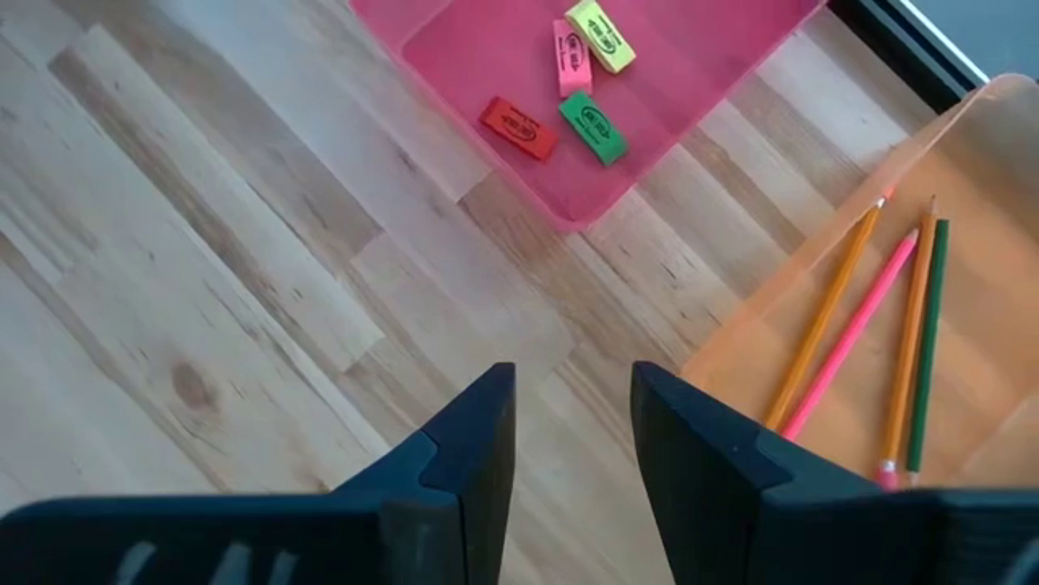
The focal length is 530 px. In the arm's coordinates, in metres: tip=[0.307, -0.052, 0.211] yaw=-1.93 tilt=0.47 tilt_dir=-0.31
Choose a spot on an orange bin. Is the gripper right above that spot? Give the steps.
Orange bin: pixel (999, 228)
Where the gripper would land: (555, 363)
Gap right in the image ≈ 0.291 m
Gap up in the image ≈ 0.088 m
Image right, in the arm's axes = (cos(yaw), sin(yaw)) = (cos(-1.93), sin(-1.93)) = (-0.352, -0.936)
Image up, in the arm's axes = (-sin(yaw), cos(yaw)) = (0.936, -0.352)
Move = gap right * image right + gap up * image up = 0.291 * (-0.352, -0.936) + 0.088 * (0.936, -0.352) = (-0.020, -0.303) m
New position = tip + move = (0.307, -0.052) + (-0.020, -0.303) = (0.287, -0.355) m
Distance to move = sqrt((-0.020)^2 + (-0.303)^2) = 0.304 m
Lined up (within 0.02 m)? 0.304 >= 0.02, so no
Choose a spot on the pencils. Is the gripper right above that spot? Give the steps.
Pencils: pixel (828, 306)
Where the gripper would land: (555, 363)
Gap right in the image ≈ 0.173 m
Gap up in the image ≈ 0.036 m
Image right, in the arm's axes = (cos(yaw), sin(yaw)) = (cos(-1.93), sin(-1.93)) = (-0.352, -0.936)
Image up, in the arm's axes = (-sin(yaw), cos(yaw)) = (0.936, -0.352)
Move = gap right * image right + gap up * image up = 0.173 * (-0.352, -0.936) + 0.036 * (0.936, -0.352) = (-0.027, -0.175) m
New position = tip + move = (0.307, -0.052) + (-0.027, -0.175) = (0.280, -0.227) m
Distance to move = sqrt((-0.027)^2 + (-0.175)^2) = 0.177 m
Lined up (within 0.02 m)? 0.177 >= 0.02, so no
